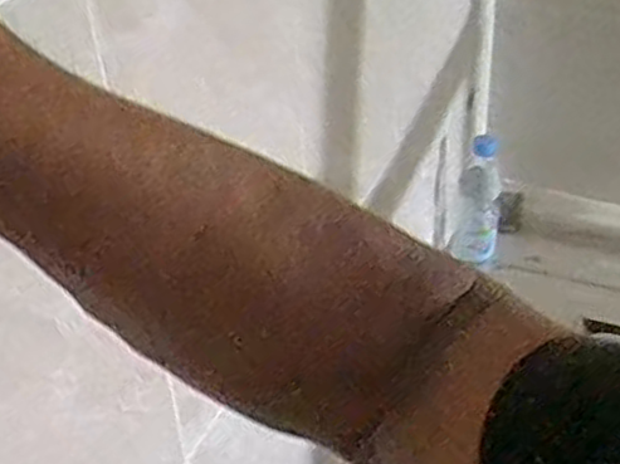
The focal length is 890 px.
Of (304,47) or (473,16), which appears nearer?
(304,47)

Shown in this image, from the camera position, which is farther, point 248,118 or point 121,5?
point 248,118

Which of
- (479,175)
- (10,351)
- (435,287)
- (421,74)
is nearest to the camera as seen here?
(435,287)

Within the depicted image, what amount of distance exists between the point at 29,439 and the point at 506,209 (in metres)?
1.145

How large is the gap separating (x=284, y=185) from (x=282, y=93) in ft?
1.346

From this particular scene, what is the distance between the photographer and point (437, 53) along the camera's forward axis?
1212 mm

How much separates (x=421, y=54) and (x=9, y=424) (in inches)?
32.35

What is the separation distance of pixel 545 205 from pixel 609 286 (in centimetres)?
18.2

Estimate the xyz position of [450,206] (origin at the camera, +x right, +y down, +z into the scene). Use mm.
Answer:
(209, -38, 1318)

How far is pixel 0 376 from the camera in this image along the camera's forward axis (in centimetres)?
47.9

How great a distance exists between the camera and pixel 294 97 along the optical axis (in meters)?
0.767

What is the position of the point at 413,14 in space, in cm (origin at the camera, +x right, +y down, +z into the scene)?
(13.2, -27.7, 114.3)

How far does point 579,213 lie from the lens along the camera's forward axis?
147.4 cm

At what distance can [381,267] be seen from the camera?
35.5cm

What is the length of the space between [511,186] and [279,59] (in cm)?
85.6

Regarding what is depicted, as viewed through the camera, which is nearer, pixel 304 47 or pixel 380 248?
pixel 380 248

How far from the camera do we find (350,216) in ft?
1.155

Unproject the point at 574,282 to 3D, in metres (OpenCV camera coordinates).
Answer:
(0.425, 0.081, 1.410)

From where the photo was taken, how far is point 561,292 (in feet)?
4.646

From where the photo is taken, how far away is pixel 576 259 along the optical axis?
1.418 metres

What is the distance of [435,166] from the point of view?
127.6 cm

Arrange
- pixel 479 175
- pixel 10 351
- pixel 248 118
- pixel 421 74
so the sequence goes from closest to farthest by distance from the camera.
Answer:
1. pixel 10 351
2. pixel 248 118
3. pixel 421 74
4. pixel 479 175

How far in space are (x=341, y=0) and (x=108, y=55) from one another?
1.220 ft
